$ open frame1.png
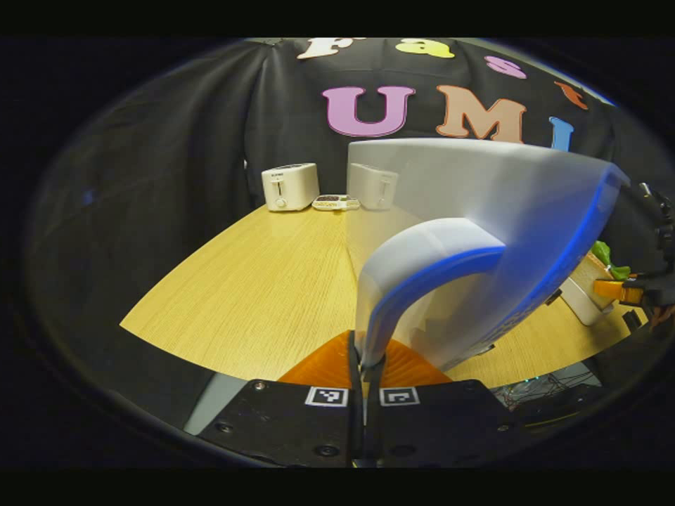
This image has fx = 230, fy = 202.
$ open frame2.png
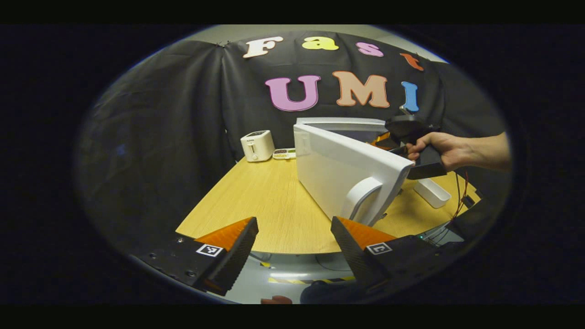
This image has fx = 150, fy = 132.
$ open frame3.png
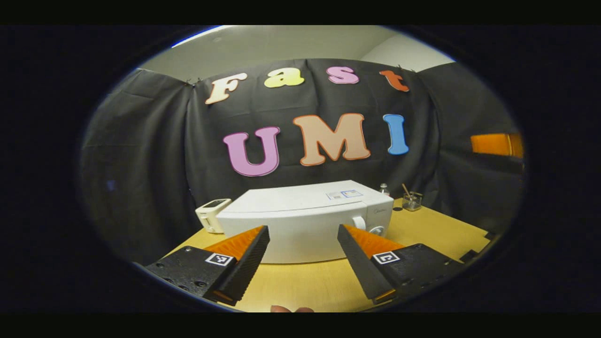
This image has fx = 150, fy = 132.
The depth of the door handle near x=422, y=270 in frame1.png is 6.6 cm.
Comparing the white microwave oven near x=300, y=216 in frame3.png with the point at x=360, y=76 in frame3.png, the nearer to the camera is the white microwave oven near x=300, y=216 in frame3.png.
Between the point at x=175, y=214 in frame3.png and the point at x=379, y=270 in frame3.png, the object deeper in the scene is the point at x=175, y=214 in frame3.png.
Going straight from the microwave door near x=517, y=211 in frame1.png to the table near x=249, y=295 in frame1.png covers 32.9 cm.
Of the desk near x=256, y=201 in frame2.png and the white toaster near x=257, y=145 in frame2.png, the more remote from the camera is the white toaster.
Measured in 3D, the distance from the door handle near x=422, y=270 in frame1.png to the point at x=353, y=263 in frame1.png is 30.2 cm.
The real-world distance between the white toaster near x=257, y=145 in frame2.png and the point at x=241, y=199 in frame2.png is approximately 34.2 cm.
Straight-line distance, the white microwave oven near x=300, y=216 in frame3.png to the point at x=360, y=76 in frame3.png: 95.1 cm.
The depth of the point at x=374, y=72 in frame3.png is 70.4 cm.
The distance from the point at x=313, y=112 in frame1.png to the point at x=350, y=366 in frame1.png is 82.5 cm.
